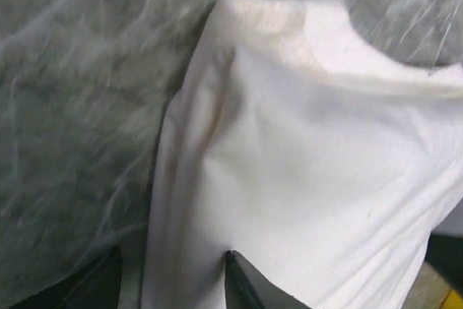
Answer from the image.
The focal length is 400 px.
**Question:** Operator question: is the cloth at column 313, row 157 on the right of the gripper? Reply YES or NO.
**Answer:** YES

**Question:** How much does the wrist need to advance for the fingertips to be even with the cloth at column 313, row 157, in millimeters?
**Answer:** 17

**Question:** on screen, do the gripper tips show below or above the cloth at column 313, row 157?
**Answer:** below

